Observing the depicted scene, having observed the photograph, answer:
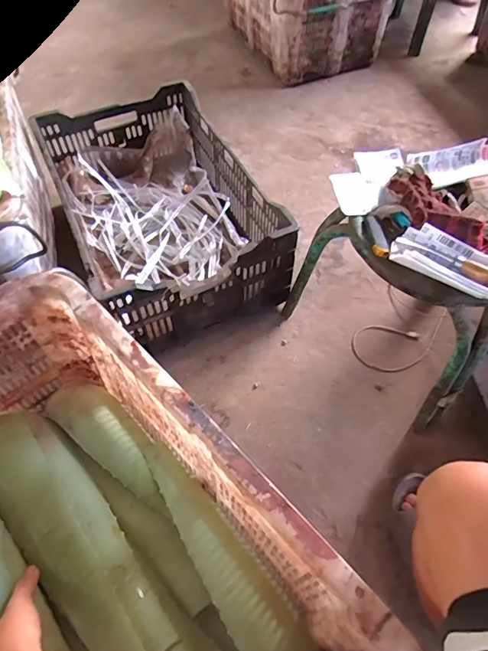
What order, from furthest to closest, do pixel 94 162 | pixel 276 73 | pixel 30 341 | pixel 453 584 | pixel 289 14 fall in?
pixel 276 73 > pixel 289 14 > pixel 94 162 > pixel 30 341 > pixel 453 584

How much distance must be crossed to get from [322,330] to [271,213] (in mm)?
284

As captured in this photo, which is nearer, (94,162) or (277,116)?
(94,162)

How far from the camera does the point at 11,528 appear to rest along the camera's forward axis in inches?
23.31

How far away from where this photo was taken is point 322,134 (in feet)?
4.82

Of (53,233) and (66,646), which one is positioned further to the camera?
(53,233)

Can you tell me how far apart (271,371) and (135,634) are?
20.42 inches

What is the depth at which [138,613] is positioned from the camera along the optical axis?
56.8cm

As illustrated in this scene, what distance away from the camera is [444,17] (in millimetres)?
2020

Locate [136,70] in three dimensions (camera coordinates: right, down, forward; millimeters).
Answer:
(-424, -1006, 1725)

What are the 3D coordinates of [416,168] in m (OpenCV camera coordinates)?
(0.279, -0.253, 0.708)

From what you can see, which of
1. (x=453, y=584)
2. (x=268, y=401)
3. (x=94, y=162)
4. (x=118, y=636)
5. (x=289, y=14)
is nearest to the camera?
(x=453, y=584)

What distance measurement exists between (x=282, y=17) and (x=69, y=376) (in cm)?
137.1

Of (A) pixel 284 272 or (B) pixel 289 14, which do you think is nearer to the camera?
(A) pixel 284 272

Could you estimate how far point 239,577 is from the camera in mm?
578

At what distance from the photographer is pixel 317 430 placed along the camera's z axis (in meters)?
0.87

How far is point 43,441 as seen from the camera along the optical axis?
0.66 m

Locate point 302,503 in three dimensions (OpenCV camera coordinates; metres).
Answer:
(0.110, 0.335, 0.825)

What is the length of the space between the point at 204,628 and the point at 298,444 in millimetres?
361

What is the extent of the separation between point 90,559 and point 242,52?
199.7 cm

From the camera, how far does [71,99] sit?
66.32 inches

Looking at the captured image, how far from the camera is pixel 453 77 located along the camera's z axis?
1779 mm

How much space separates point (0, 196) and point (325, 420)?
0.69 meters
